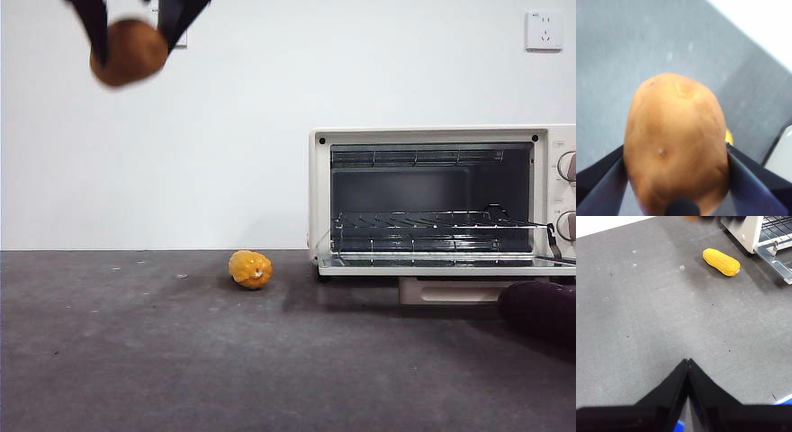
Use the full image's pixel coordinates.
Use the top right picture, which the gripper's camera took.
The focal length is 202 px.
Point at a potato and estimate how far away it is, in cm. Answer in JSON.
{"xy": [676, 139], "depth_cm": 8.5}
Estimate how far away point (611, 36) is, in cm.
44.2
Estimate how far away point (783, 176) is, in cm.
34.5
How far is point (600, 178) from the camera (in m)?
0.08
